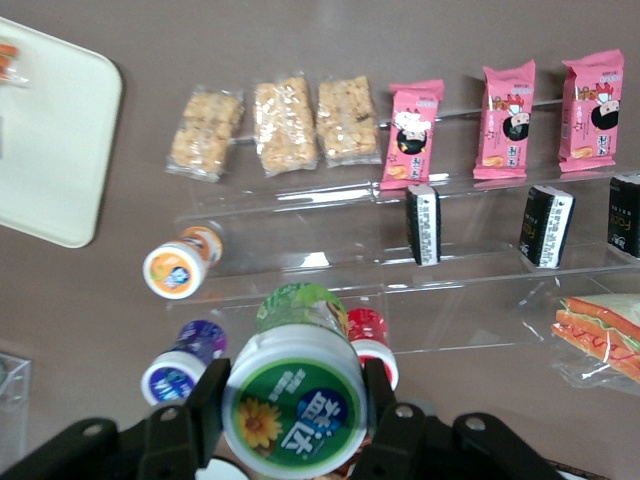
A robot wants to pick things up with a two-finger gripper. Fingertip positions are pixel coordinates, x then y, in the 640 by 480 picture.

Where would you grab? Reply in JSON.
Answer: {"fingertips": [[459, 133], [534, 123]]}

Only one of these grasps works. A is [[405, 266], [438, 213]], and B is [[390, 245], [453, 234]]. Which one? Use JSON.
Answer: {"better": "B", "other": "finger_hits_object"}

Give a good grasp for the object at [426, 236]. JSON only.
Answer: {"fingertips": [[397, 224], [445, 220]]}

